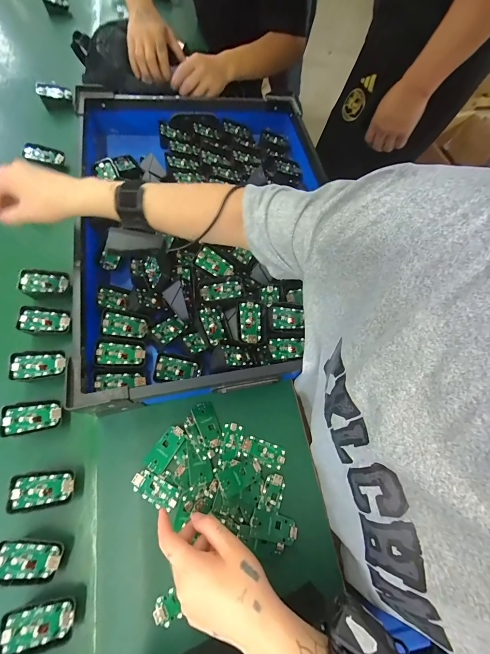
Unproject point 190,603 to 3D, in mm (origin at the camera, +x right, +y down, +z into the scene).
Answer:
(-52, 261, 275)

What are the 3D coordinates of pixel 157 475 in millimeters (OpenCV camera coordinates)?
(-118, 201, 394)

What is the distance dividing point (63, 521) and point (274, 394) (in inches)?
13.86

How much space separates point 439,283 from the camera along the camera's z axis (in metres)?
0.203

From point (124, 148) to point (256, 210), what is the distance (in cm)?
52.9

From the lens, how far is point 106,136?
0.643 m

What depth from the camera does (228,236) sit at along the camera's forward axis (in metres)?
0.384

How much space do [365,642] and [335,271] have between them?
335 mm

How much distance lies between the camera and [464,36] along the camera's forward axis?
1.496 feet

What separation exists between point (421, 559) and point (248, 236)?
34.6cm

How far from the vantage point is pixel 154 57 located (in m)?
0.630

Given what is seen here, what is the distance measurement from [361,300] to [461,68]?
59.4cm

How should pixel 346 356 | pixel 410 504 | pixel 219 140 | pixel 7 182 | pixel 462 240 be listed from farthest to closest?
pixel 219 140 > pixel 7 182 > pixel 346 356 > pixel 410 504 > pixel 462 240

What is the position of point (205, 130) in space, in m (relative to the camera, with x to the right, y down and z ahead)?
(-0.088, -0.434, 0.644)

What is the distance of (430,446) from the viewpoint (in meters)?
0.209

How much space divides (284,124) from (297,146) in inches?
3.47

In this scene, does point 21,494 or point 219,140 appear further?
point 219,140

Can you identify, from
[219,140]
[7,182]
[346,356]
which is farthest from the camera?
[219,140]

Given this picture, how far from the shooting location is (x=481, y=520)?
0.173 m

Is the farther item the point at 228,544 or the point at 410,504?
the point at 228,544

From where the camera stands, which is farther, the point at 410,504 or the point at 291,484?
the point at 291,484

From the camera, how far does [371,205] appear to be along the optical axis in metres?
0.240

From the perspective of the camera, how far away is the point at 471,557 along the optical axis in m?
0.190
